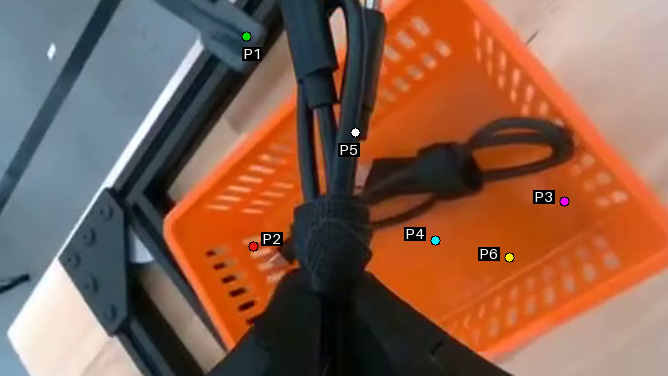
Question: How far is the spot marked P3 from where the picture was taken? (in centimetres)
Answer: approximately 21.0 cm

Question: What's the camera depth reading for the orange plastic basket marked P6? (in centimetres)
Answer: approximately 22.0 cm

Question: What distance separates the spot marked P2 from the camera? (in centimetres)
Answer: approximately 25.4 cm

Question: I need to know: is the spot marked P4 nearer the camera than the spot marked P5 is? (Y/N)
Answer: N

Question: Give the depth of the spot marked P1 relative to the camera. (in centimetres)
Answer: approximately 24.0 cm

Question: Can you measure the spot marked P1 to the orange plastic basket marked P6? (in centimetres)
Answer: approximately 14.9 cm

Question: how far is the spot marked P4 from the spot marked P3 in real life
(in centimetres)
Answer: approximately 5.2 cm

